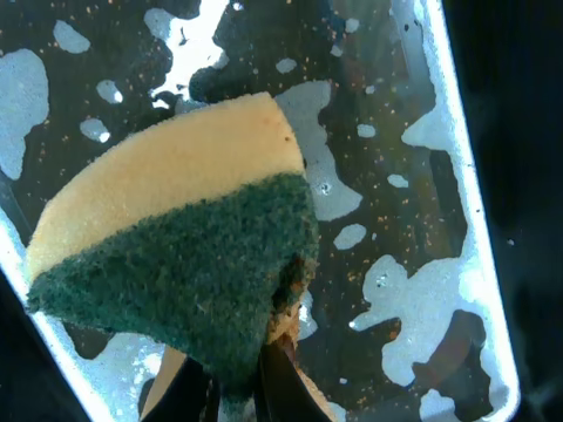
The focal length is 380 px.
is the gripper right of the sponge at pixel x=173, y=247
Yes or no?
Yes.

